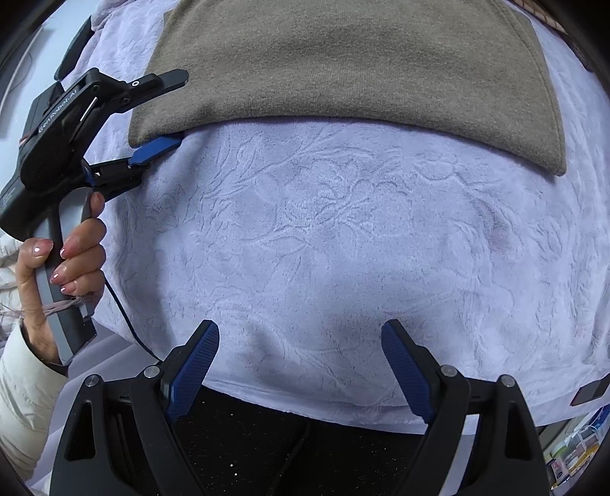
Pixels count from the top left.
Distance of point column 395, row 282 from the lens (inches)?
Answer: Around 5.7 in.
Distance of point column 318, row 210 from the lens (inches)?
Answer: Around 6.0 in.
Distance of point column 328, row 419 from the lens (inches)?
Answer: Around 7.2 in.
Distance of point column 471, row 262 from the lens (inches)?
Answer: Around 5.0 in.
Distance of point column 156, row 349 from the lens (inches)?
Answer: Around 8.4 in.
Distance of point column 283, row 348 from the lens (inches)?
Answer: Around 6.9 in.
